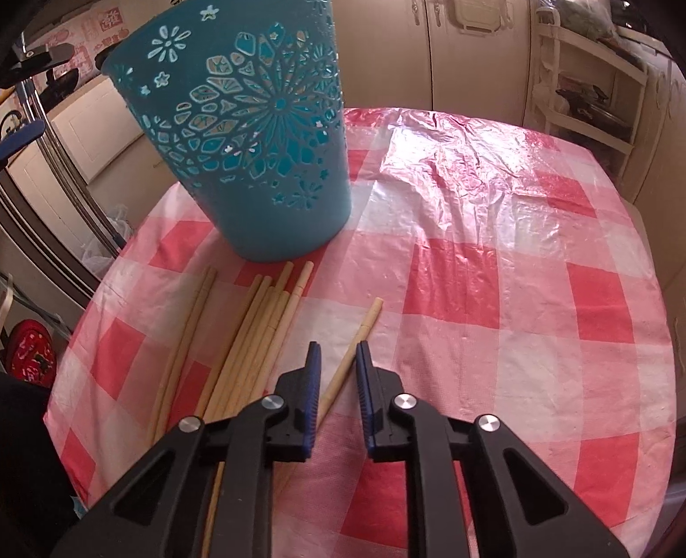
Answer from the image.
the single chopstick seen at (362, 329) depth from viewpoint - 13.6 cm.
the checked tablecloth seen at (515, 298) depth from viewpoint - 13.0 cm.
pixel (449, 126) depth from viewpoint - 25.1 cm.
